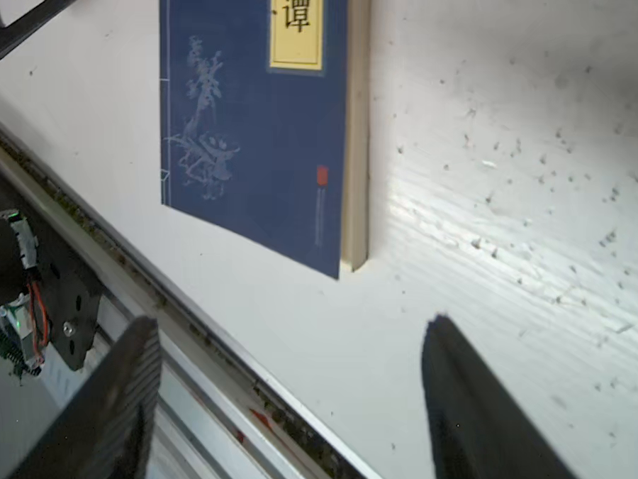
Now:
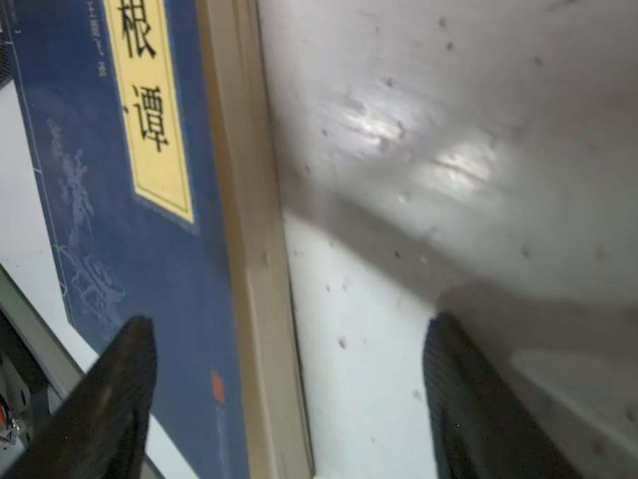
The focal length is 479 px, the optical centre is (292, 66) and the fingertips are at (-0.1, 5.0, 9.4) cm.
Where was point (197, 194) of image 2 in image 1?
[328, 50]
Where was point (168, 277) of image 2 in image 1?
[286, 118]
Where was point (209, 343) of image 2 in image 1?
[320, 146]
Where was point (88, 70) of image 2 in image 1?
out of view
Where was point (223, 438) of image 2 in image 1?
[320, 211]
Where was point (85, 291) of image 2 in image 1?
[192, 165]
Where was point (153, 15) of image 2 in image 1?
out of view
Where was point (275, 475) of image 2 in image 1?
[350, 245]
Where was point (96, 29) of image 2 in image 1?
out of view
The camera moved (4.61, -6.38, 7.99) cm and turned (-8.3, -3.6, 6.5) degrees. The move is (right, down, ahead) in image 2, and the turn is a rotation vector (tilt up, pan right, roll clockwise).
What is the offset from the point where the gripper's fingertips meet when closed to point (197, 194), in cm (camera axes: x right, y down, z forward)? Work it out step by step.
Match in image 1: (328, 50)
Lens distortion: small
Corrected for the turn = (328, 50) rotated by (8.3, 3.6, -6.5) degrees = (353, -26)
Parallax in y = -26 − 194 = -220 px
Pixels from centre = -26 − 66 = -92 px
Depth = (focal length × move down − pixels from centre × move ahead) / parallax = (479 × (-6.38) − (-92) × 7.99) / (-220) = (-3056.02 − (-735.08)) / (-220) = -2320.94 / (-220) = 10.5 cm
Right of the camera ≈ -2.1 cm
Down from the camera ≈ 2.6 cm
From the fingertips = (right, down, depth) − fingertips = (-2.1, 2.6, 10.5) − (-0.1, 5.0, 9.4) = (-2.0, -2.4, 1.1) cm
Between the fingers? no
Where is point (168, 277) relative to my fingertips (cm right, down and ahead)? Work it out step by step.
Match in image 1: (286, 118)
Lens distortion: small
Corrected for the turn = (286, 118) rotated by (8.3, 3.6, -6.5) degrees = (318, 47)
Parallax in y = 47 − 277 = -230 px
Pixels from centre = 47 − 66 = -19 px
Depth = (focal length × move down − pixels from centre × move ahead) / parallax = (479 × (-6.38) − (-19) × 7.99) / (-230) = (-3056.02 − (-151.81)) / (-230) = -2904.21 / (-230) = 12.6 cm
Right of the camera ≈ -3.3 cm
Down from the camera ≈ 5.3 cm
From the fingertips = (right, down, depth) − fingertips = (-3.3, 5.3, 12.6) − (-0.1, 5.0, 9.4) = (-3.2, 0.3, 3.2) cm
Between the fingers? no
